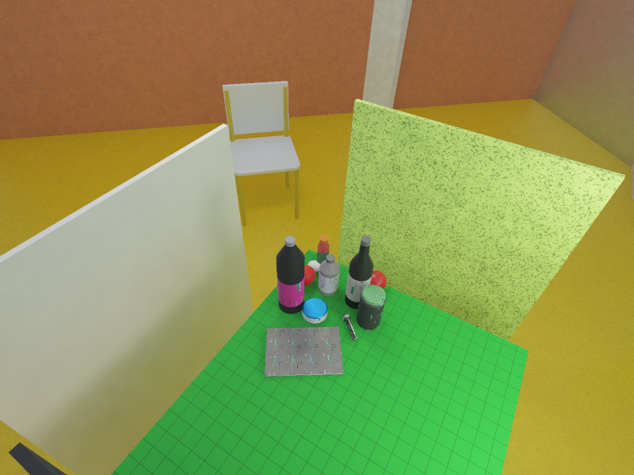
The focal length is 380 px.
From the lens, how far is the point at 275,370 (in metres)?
1.14

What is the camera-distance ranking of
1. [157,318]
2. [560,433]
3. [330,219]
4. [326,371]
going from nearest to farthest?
1. [326,371]
2. [157,318]
3. [560,433]
4. [330,219]

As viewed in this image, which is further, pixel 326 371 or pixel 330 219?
pixel 330 219

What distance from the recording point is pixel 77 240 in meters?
1.02

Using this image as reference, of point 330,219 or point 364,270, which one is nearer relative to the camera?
point 364,270

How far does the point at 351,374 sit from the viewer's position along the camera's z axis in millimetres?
1154

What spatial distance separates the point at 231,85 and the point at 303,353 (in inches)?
74.53

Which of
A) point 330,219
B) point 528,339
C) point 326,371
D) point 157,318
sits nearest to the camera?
point 326,371

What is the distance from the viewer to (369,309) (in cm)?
118.4

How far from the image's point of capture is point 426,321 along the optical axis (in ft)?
4.26

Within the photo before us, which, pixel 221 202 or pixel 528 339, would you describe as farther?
pixel 528 339

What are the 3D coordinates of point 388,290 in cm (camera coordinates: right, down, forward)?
(25.9, 19.3, 138.7)

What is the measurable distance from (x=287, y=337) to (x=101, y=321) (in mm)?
584

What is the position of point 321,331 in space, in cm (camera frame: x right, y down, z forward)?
(1.4, 30.4, 124.2)

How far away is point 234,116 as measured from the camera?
101.66 inches

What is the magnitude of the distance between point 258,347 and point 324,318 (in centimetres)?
23.2

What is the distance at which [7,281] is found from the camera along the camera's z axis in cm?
90.2

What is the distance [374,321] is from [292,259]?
34.0 cm

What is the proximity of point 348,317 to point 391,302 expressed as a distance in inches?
7.11

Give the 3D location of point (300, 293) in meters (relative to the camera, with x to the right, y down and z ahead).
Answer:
(-0.053, 0.181, 1.245)

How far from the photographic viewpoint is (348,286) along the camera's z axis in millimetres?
1277

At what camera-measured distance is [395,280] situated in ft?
5.99

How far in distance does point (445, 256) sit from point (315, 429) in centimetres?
88.2
